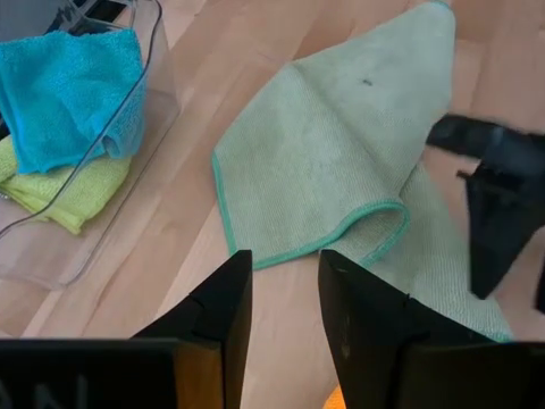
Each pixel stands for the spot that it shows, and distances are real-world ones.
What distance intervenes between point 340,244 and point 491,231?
0.102 metres

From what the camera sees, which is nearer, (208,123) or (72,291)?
(72,291)

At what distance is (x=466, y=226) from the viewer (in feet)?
1.018

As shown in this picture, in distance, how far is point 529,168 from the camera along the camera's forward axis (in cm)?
18.3

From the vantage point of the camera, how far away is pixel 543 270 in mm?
256

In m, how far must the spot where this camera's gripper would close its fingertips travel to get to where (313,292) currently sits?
0.189

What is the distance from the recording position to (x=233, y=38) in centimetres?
42.8

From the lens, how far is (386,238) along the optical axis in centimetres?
27.5

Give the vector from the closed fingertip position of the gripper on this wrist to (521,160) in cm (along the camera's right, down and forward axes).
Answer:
(11.5, -4.1, 7.1)

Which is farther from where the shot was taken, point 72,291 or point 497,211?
point 72,291

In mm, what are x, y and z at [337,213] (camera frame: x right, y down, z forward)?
(50, 7, 290)

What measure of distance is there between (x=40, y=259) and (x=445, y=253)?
1.124 feet

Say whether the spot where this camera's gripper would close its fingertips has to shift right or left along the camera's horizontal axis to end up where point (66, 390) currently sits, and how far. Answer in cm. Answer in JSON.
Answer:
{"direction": "left", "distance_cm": 2.4}

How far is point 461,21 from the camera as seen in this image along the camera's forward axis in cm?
42.3

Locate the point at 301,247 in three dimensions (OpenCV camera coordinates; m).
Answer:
(0.023, 0.035, 0.304)

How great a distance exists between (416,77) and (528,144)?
0.714 feet

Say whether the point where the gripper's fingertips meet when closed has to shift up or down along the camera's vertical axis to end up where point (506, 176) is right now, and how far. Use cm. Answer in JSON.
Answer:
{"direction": "up", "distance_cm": 3.5}

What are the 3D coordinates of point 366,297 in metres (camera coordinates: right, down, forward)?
(0.019, 0.019, 0.077)

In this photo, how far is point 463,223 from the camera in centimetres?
31.2

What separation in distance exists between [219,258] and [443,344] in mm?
258

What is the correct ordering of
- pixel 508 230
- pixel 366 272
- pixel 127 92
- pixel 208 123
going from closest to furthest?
pixel 366 272 → pixel 508 230 → pixel 127 92 → pixel 208 123

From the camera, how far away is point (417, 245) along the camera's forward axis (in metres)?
0.305

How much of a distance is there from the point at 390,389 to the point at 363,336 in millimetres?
11

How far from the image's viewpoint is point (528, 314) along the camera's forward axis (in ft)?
0.910

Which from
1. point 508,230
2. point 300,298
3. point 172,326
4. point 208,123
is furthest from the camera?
point 208,123

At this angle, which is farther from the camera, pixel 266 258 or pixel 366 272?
pixel 266 258

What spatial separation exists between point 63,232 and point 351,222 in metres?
0.253
